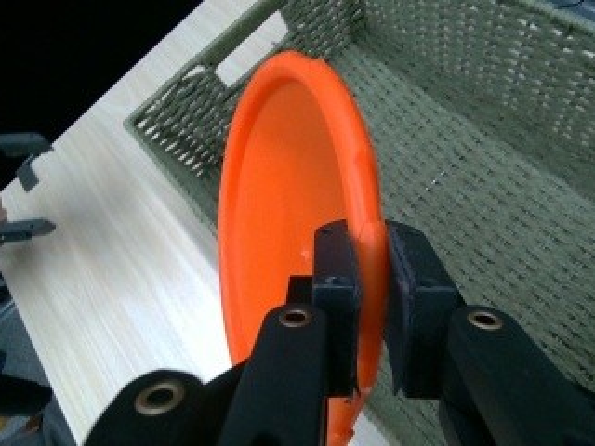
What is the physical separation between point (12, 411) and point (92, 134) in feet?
1.385

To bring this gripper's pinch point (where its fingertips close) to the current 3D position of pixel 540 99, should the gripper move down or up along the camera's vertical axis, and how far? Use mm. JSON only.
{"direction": "up", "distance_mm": 107}

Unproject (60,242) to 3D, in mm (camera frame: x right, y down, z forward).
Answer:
(-283, 24, 501)

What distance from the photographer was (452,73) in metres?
0.377

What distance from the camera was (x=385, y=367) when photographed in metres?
0.313

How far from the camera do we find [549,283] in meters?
0.295

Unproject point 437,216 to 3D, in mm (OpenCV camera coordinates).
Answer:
(122, -6, 342)

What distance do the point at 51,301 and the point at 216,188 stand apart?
0.235m

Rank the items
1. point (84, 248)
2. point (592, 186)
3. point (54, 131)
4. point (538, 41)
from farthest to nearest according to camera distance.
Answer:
1. point (54, 131)
2. point (84, 248)
3. point (592, 186)
4. point (538, 41)

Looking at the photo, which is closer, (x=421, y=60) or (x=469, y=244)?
(x=469, y=244)

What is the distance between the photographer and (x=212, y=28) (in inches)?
20.93

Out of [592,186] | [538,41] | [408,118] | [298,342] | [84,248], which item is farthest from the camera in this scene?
[84,248]

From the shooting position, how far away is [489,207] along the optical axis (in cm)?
32.9

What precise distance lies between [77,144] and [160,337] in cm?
30.5

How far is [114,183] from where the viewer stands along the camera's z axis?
50.3cm

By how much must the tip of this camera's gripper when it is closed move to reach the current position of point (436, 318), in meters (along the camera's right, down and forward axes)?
(0.009, 0.009, -0.039)

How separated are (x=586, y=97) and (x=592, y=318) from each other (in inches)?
6.25

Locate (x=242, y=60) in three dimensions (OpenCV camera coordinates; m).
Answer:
(-0.065, -0.197, 0.493)

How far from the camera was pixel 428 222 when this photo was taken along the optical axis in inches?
13.54

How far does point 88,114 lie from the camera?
56.5 cm

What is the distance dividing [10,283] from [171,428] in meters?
0.566

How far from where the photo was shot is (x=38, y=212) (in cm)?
53.4

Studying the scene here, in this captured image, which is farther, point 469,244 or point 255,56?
point 255,56

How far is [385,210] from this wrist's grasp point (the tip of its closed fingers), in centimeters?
25.9

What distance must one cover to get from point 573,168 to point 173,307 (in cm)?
38.6

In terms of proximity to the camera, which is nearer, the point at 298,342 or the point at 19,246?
the point at 298,342

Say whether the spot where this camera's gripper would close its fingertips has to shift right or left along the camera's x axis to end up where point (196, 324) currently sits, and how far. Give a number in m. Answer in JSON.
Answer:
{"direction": "left", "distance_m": 0.114}
